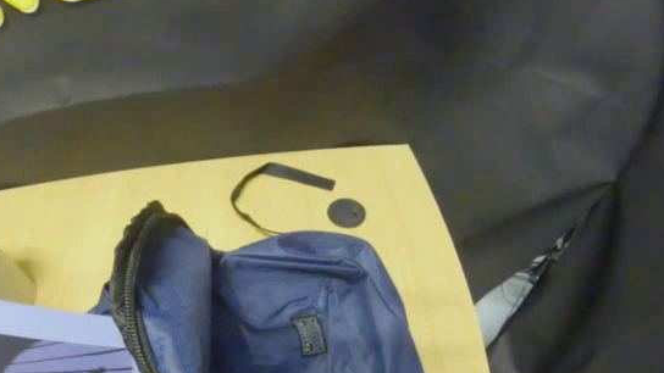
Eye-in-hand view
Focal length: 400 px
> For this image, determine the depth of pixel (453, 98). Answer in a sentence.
From the look of it, pixel (453, 98) is 0.571 m from the camera.
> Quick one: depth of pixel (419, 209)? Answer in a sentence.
In camera coordinates, pixel (419, 209) has a depth of 0.580 m.
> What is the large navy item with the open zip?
It is a fabric bag that appears to be a backpack.
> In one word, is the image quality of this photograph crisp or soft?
Soft
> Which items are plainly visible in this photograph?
A bag, a strap, a round disc, a table and dark sheeting.
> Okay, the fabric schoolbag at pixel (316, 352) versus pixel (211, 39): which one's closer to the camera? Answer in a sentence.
Of the fabric schoolbag at pixel (316, 352) and pixel (211, 39), the lower depth value goes to the fabric schoolbag at pixel (316, 352).
